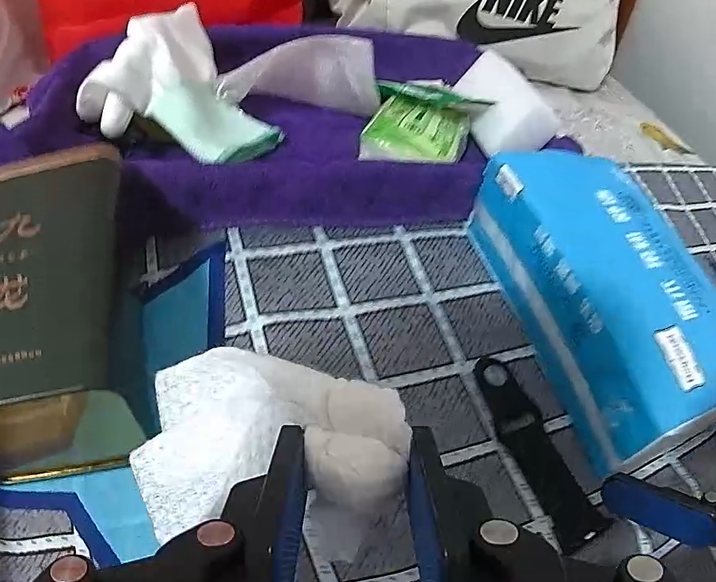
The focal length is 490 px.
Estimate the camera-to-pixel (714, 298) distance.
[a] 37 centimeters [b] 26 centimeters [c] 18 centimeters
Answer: [c]
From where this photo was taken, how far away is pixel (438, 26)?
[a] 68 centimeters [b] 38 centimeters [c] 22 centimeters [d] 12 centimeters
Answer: [b]
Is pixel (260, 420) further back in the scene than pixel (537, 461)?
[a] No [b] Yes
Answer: [a]
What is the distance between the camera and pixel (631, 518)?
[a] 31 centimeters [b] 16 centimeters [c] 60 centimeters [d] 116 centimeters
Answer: [b]
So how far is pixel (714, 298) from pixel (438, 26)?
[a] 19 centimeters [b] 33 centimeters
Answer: [b]
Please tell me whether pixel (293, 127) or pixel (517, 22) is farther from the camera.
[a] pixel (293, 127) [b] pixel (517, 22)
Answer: [b]
